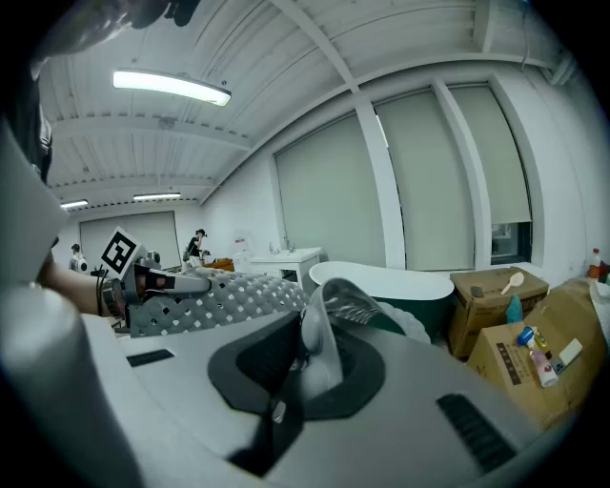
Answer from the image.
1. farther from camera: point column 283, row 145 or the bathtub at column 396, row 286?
Looks like point column 283, row 145.
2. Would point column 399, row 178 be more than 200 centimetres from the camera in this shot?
Nope
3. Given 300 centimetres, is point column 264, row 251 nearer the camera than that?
Yep
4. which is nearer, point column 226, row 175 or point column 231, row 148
Point column 231, row 148 is the nearer one.
